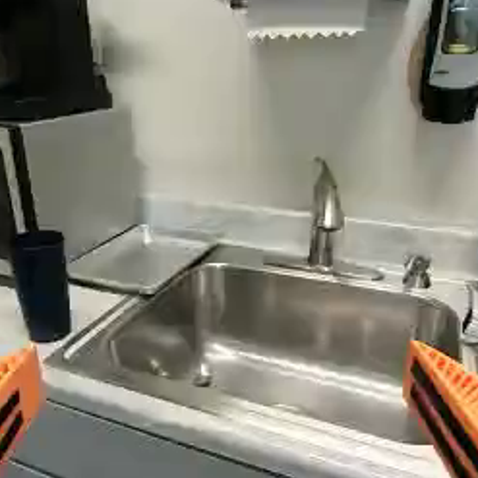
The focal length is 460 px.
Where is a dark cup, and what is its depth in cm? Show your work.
Pixel: (39, 266)
Opposite edges: (16, 289), (66, 284)
Apparent size = √((66 - 16)² + (289 - 284)²) = 50 px
Actual size ≈ 7.5 cm
Depth = focal length × actual size / apparent size = 460 × 7.5 / 50 = 69.0 cm
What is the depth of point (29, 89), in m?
0.900
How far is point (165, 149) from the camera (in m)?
1.114
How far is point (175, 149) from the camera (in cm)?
110.4
